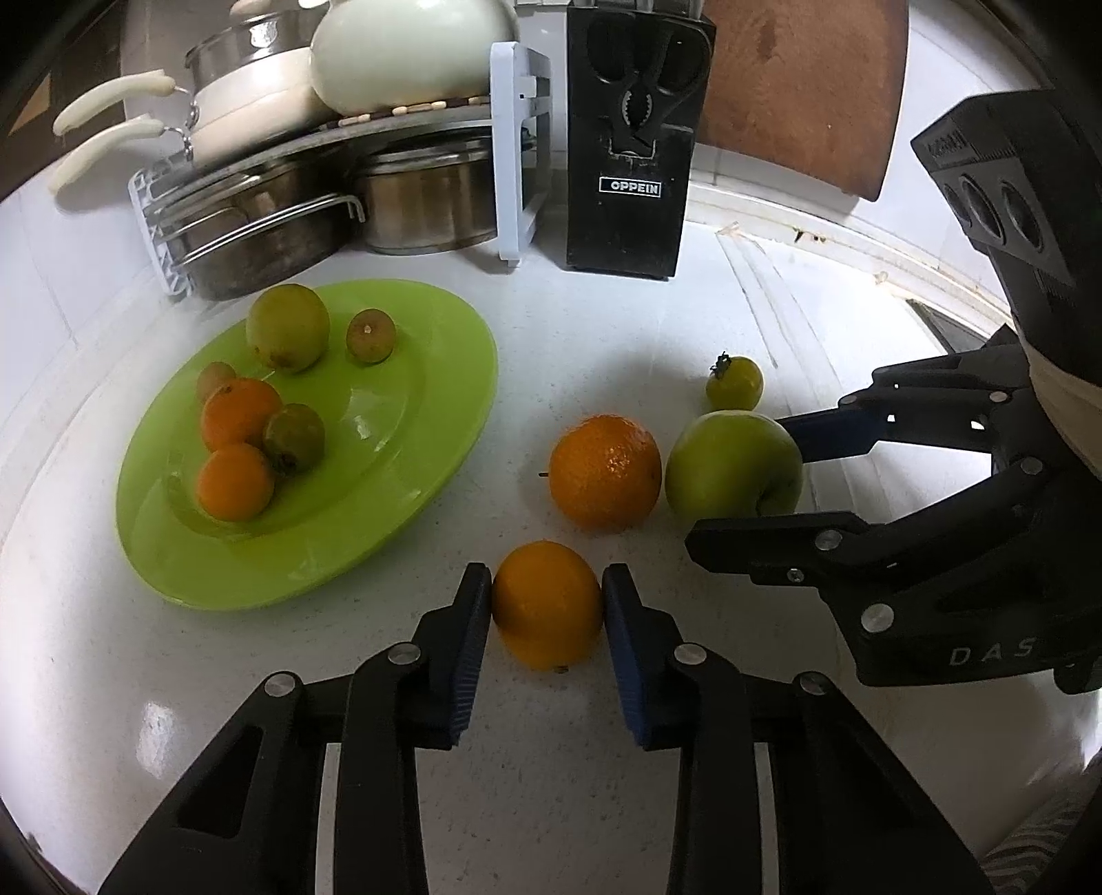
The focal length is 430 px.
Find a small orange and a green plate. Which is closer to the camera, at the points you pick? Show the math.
Small orange: pixel (606, 464), depth ≈ 13.1 cm
Green plate: pixel (403, 420), depth ≈ 18.1 cm
Compare the depths: 13.1 < 18.1
Closer to the camera: small orange
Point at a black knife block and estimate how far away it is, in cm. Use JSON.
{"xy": [645, 166], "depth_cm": 22.6}
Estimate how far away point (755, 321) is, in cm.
25.8
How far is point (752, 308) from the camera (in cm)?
27.1
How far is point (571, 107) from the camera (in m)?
0.202
